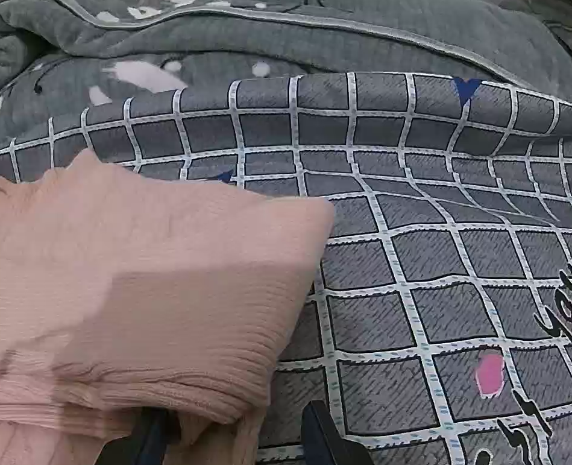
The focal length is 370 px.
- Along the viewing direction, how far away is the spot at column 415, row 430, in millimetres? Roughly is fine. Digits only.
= 112
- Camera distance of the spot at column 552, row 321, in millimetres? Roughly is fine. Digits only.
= 161
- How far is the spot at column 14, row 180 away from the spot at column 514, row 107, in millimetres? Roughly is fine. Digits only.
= 430
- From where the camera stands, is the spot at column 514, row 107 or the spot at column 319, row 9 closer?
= spot at column 514, row 107
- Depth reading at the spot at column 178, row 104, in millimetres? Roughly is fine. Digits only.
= 266
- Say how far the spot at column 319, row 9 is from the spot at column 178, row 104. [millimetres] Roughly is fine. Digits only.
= 157
